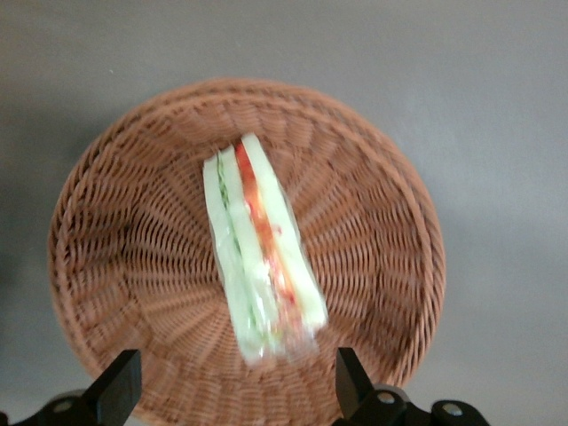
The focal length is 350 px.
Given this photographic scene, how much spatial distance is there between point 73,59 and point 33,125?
6.4 centimetres

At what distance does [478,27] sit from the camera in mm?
263

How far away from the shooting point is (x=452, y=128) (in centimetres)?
27.9

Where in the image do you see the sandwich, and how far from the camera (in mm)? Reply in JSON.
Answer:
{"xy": [261, 256], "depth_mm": 192}

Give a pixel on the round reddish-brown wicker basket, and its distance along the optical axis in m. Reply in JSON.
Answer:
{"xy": [114, 223], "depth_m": 0.278}

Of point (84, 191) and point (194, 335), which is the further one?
point (194, 335)

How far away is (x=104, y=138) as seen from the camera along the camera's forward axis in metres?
0.23

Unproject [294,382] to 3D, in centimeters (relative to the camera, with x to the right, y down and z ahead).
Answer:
(0.7, 14.8, 30.9)

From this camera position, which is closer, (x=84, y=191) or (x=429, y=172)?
(x=84, y=191)

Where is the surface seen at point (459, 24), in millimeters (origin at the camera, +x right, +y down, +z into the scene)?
(133, -148, 262)

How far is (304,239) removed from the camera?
0.28m

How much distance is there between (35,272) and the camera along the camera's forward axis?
0.31m

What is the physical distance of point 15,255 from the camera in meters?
0.30

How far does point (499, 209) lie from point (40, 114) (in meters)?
0.39

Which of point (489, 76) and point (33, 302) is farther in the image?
point (33, 302)

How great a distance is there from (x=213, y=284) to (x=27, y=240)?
171 millimetres

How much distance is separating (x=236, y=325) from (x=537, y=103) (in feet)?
0.94

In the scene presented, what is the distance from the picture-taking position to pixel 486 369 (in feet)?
1.08

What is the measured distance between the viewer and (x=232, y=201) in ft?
0.71
